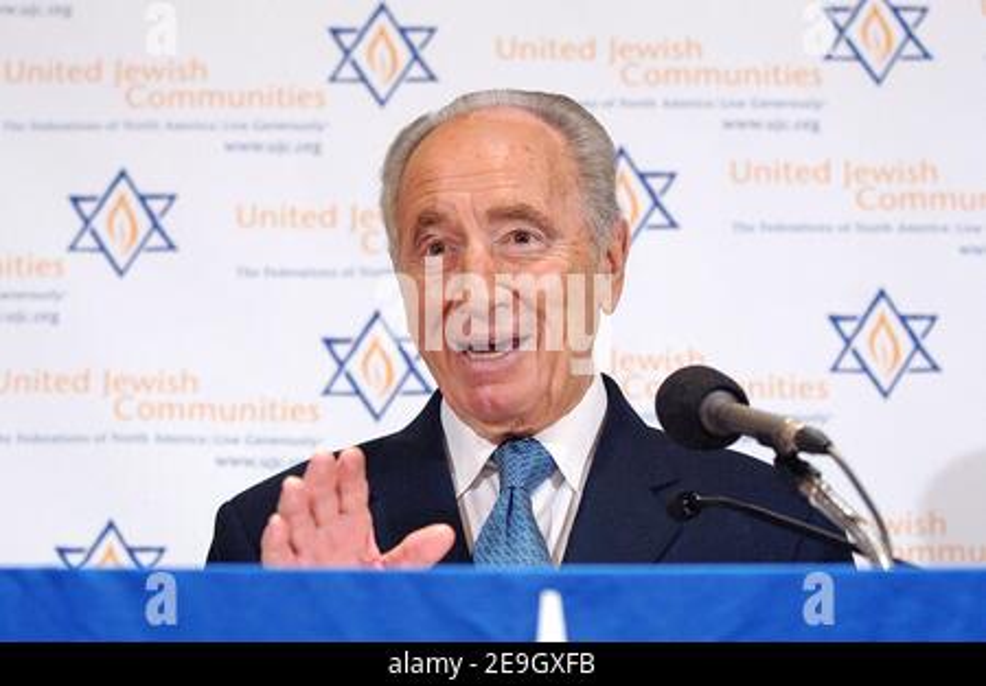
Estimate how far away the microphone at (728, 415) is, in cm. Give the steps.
Opposite edges: (679, 368), (826, 455)
Real size parallel to the image plane ~ 10.1 cm
Apparent size = sqrt((826 - 679)**2 + (455 - 368)**2) = 171 px
Focal length ~ 4940 px
Depth = focal length * real size / apparent size = 4940 * 10.1 / 171 = 291.8 cm
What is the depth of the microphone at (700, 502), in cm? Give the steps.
Opposite edges: (669, 506), (853, 542)
Real size parallel to the image plane ~ 11.0 cm
Apparent size = sqrt((853 - 669)**2 + (542 - 506)**2) = 187 px
Depth = focal length * real size / apparent size = 4940 * 11.0 / 187 = 290.6 cm
